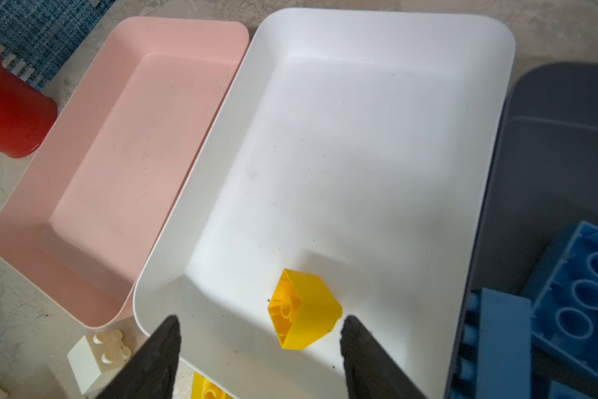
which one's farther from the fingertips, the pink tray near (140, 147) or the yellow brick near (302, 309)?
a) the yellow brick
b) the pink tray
b)
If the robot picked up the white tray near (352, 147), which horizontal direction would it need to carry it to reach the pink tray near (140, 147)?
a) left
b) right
a)
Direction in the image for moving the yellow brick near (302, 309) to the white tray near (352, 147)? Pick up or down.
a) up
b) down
a)
